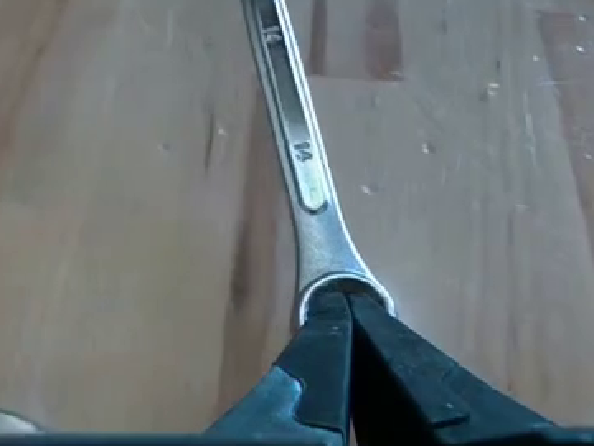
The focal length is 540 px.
Looking through the camera, pixel column 203, row 156 is about 5.5in away.
Pixel column 505, row 152 has a depth from the camera of 5.6in.
From where the picture was taken, pixel column 523, row 23 is about 6.6in away.
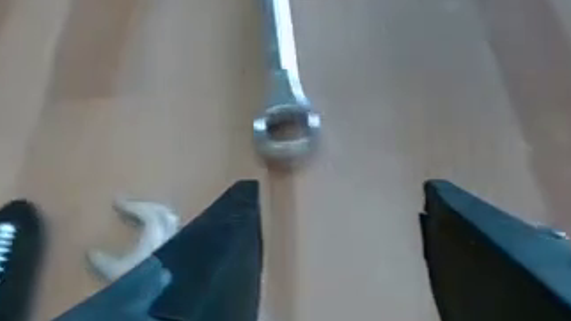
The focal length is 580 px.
Looking through the camera, pixel column 174, row 178 is about 7.9in away.
Pixel column 417, row 314 has a depth from the camera of 6.6in.
From where the picture was taken, pixel column 375, row 176 is about 7.6in away.
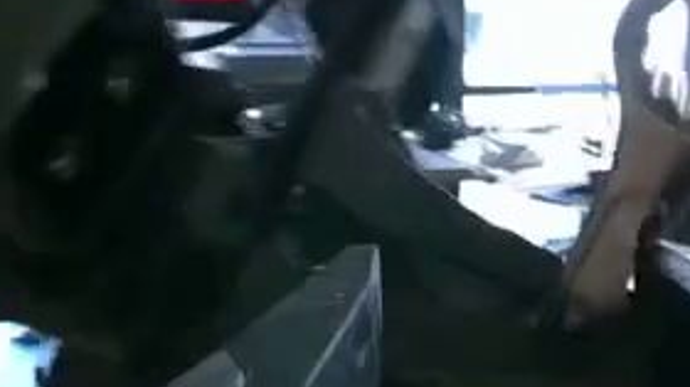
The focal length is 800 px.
Looking through the camera, pixel column 405, row 351 is about 6.0in away.
Pixel column 676, row 363 has a depth from the camera of 3.4in.
From where the picture was taken, pixel column 18, row 176 is about 5.8in away.
